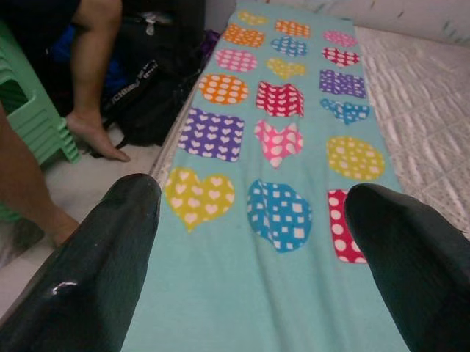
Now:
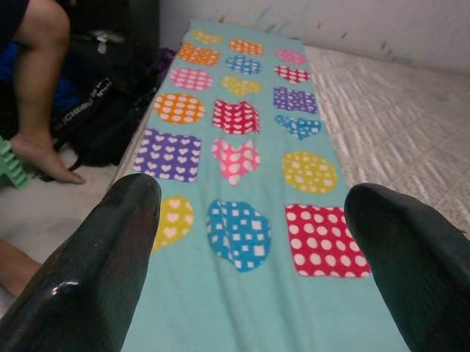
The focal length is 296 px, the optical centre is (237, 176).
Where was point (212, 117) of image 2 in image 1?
[256, 99]
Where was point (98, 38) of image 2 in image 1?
[147, 20]
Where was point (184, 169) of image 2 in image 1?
[227, 149]
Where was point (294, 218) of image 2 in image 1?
[336, 203]
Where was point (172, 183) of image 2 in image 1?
[214, 162]
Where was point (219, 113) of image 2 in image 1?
[263, 95]
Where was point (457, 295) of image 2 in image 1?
on the gripper
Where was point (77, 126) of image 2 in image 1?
[124, 106]
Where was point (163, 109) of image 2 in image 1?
[207, 90]
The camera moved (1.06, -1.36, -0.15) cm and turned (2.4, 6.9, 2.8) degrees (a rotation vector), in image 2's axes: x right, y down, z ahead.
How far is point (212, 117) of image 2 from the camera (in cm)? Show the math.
Same point in image 1: (256, 99)
Lens distortion: small
Without the rotation = (256, 99) rotated by (-2.4, -6.9, -2.8) degrees = (217, 112)
Parallax in x = 217 - 212 = 5 px, too small to triangulate
Depth by eye ~ 73.2 cm
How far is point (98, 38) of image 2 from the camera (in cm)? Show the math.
Same point in image 1: (147, 20)
Lens distortion: small
Without the rotation = (147, 20) rotated by (-2.4, -6.9, -2.8) degrees = (101, 34)
Parallax in y = 34 - 38 = -4 px, too small to triangulate
Depth by eye ~ 95.8 cm
